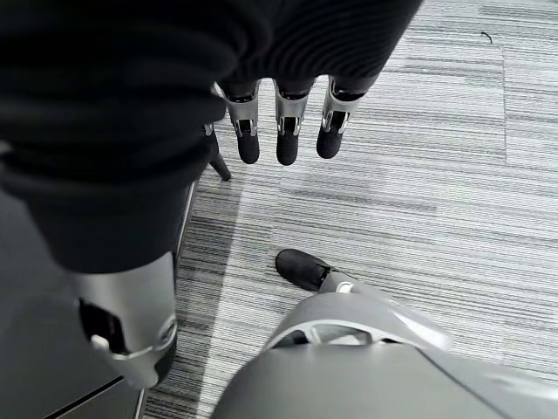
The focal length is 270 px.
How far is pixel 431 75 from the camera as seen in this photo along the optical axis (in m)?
0.609

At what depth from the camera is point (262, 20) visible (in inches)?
2.35

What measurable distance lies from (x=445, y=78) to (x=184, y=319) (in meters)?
0.770

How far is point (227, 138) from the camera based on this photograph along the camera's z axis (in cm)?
64.5

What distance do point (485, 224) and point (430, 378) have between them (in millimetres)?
584

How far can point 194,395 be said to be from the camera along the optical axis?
0.537 meters

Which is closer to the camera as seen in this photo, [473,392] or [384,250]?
[473,392]

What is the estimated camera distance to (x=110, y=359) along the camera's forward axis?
0.265 ft

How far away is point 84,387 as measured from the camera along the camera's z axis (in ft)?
0.774

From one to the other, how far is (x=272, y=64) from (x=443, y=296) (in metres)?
0.576

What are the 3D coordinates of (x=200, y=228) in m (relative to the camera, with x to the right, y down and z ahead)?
(-0.143, 0.013, 0.607)

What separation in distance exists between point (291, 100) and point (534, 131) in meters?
0.683

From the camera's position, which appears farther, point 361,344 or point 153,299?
point 361,344

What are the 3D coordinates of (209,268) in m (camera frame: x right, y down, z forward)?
(-0.119, 0.099, 0.586)

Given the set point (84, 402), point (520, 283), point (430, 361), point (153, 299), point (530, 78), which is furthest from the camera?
point (530, 78)

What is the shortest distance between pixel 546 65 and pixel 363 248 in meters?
0.579

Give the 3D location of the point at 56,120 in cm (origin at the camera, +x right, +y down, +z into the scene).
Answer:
(-3.5, -1.7, 4.6)

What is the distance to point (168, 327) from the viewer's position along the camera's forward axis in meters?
0.087

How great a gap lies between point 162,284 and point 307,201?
0.527 metres

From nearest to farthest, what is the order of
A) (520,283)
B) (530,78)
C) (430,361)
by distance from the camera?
(430,361) < (520,283) < (530,78)

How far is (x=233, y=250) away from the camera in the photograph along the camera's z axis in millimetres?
586

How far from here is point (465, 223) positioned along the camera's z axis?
537 millimetres

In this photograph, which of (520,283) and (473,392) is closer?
(473,392)
